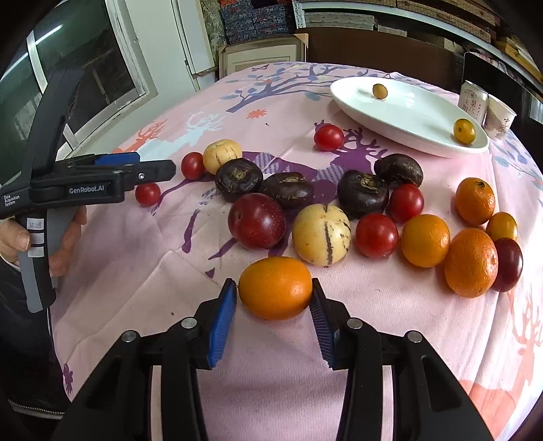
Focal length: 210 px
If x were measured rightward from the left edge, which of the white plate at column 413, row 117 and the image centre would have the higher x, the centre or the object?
the object
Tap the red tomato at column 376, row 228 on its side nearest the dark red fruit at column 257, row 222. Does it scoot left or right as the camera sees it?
right
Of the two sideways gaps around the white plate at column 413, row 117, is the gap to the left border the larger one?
yes
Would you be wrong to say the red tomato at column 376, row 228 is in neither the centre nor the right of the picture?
yes
